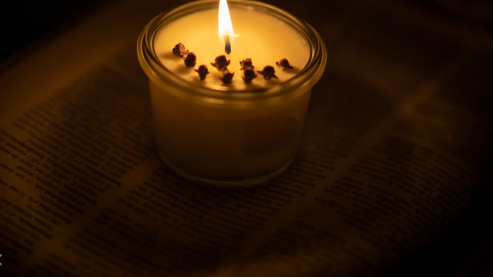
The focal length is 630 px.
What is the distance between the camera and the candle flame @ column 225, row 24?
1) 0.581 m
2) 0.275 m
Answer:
2
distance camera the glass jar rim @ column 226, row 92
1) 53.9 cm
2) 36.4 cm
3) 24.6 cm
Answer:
3
